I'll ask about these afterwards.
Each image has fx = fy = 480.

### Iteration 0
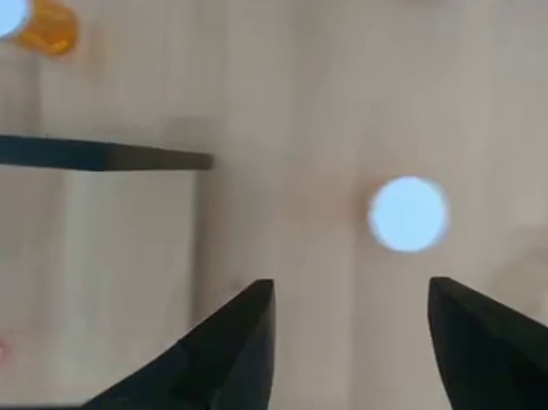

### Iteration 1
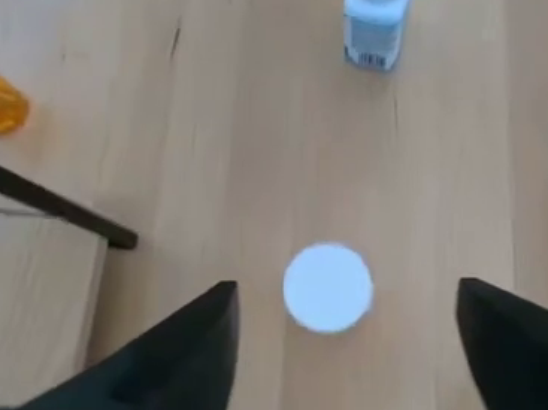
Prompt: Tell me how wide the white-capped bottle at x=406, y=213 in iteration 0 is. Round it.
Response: 5 centimetres

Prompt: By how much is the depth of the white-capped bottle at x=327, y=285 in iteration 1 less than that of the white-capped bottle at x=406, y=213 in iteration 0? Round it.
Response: 4 centimetres

